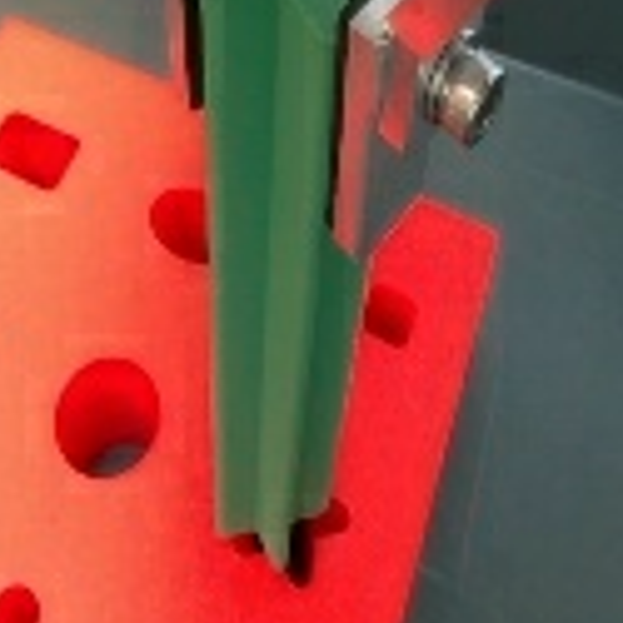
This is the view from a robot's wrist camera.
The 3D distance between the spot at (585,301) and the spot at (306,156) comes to 26.1 cm.
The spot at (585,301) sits 36.4 cm from the camera.
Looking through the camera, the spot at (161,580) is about 24.0 cm away.
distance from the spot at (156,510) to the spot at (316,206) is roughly 13.4 cm
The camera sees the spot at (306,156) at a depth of 13.7 cm.
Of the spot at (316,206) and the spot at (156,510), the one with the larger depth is the spot at (156,510).
